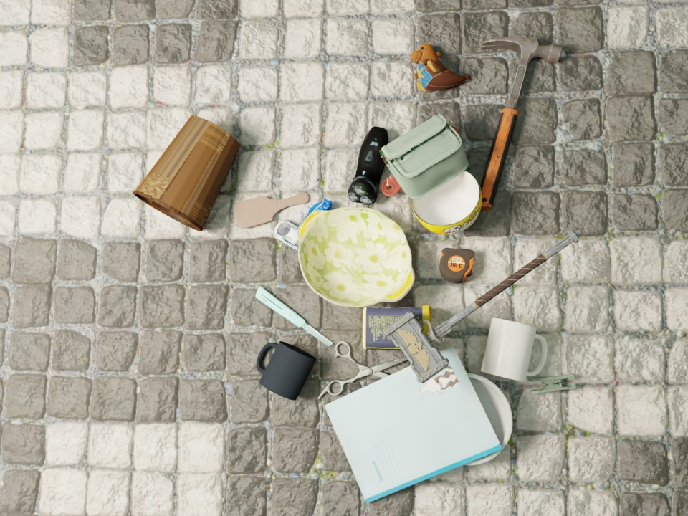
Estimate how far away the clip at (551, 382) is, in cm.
110.1
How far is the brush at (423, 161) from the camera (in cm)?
116.0
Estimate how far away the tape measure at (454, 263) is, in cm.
113.2
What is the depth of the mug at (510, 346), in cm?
109.4
